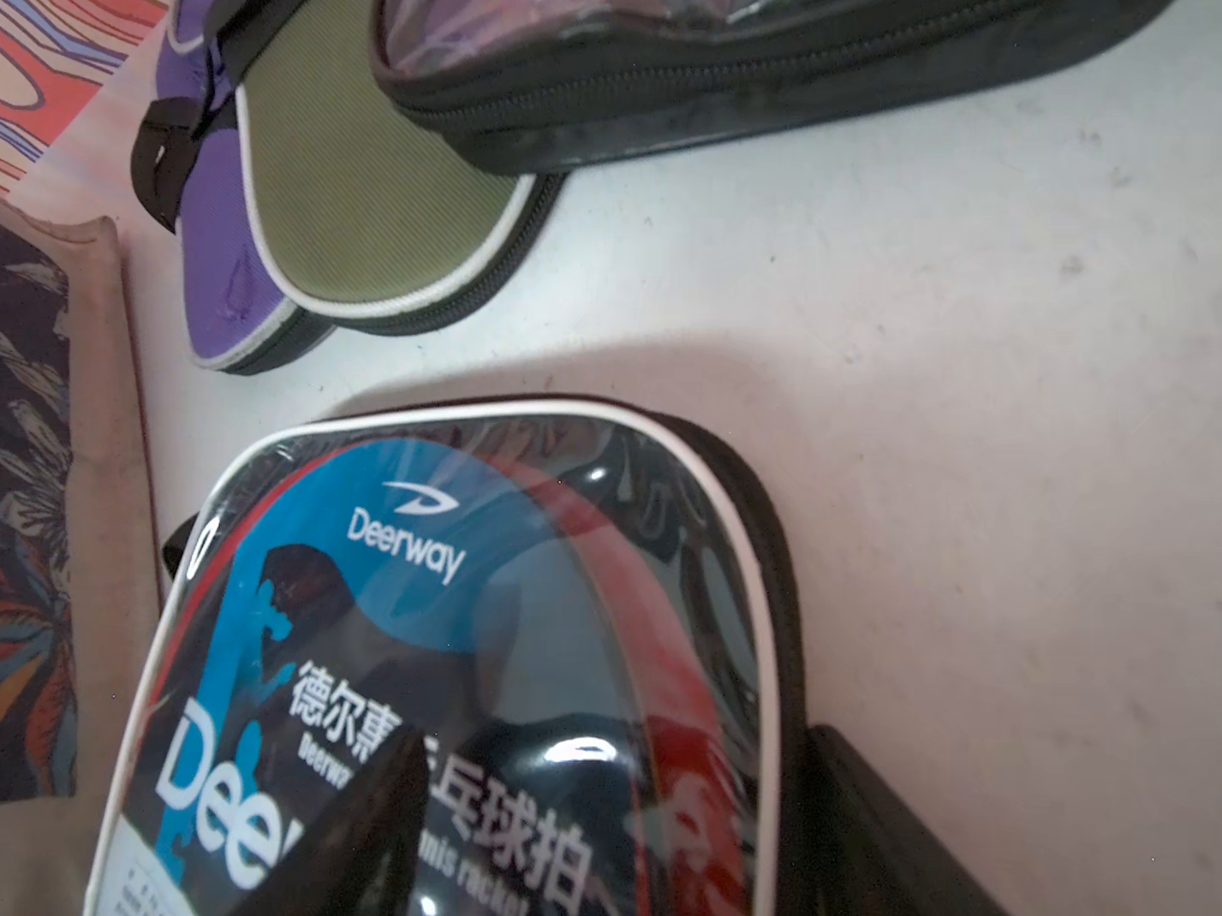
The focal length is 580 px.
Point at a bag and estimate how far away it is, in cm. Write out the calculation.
Position in the image: (580, 39)
Edge pixels: (374, 44), (1112, 44)
Apparent size = 1112 − 374 = 738 px
True size ≈ 14.7 cm
Depth = focal length × true size / apparent size = 580 × 14.7 / 738 = 11.6 cm
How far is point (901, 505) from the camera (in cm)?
10.1
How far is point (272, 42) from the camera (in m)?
0.188
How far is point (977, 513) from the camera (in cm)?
9.5
